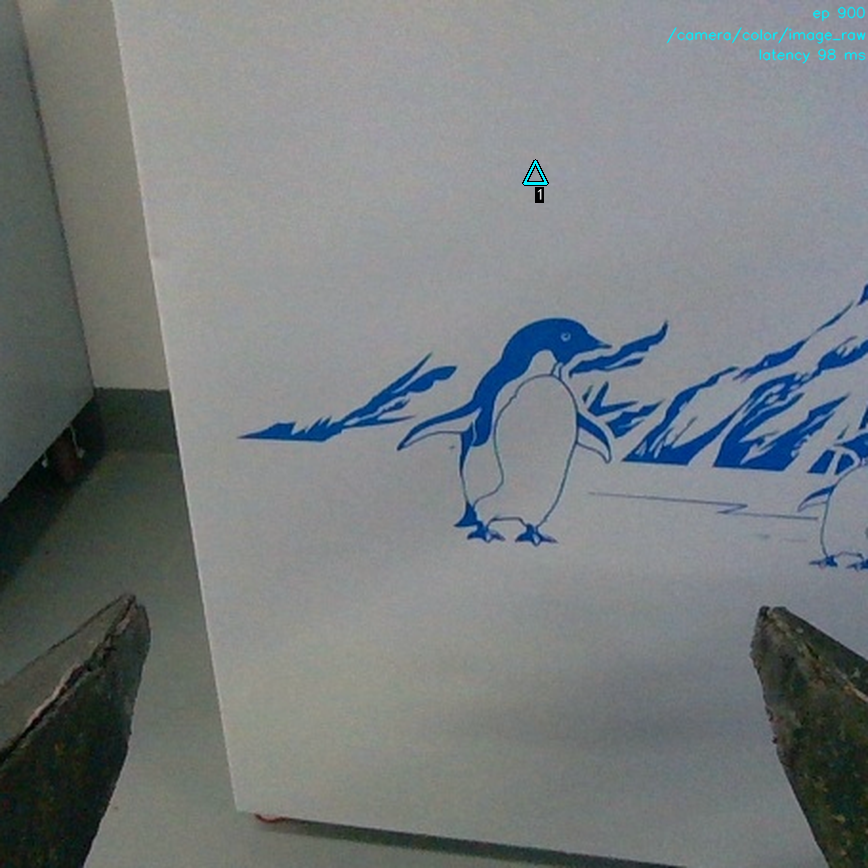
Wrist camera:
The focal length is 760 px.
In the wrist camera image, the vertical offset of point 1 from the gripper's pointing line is 0.019 m up.
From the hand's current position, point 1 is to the right.
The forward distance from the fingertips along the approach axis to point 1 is 0.256 m.
